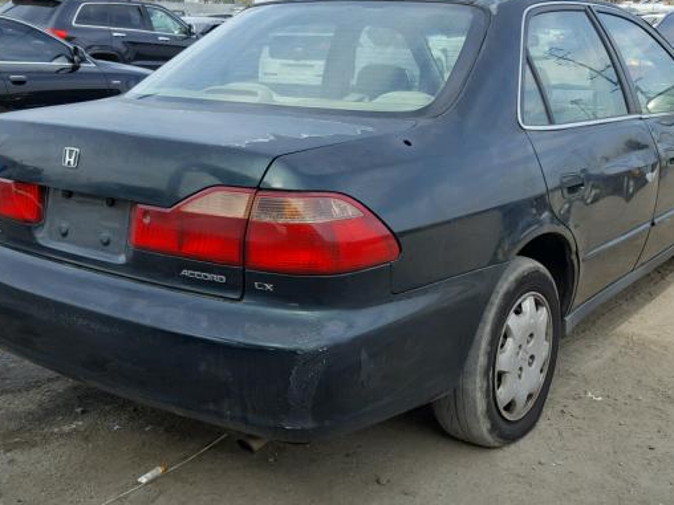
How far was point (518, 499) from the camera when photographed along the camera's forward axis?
2.64 meters

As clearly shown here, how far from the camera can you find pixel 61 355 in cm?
254

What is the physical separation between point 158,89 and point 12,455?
145cm

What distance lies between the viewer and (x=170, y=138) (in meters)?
2.35

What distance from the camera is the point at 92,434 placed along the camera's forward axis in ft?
9.88

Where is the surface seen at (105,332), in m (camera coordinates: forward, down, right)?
(2.38, 0.23, -0.66)

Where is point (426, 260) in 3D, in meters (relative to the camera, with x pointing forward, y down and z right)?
(2.35, 0.02, 0.26)

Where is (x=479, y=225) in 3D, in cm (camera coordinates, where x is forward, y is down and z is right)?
(254, -8, 44)

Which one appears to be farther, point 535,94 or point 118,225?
point 535,94

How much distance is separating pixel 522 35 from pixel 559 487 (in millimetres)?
1587

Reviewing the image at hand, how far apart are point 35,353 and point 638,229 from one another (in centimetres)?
255

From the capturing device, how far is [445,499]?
8.67ft

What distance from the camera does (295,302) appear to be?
7.15ft

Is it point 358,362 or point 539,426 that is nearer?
point 358,362

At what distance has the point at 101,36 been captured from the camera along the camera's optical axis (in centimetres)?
1293

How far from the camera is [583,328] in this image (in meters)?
4.12

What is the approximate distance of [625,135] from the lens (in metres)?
3.45

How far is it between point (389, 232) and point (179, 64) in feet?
5.22

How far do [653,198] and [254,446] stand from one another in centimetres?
214

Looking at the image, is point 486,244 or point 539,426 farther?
point 539,426

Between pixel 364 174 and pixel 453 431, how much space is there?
1.09 m
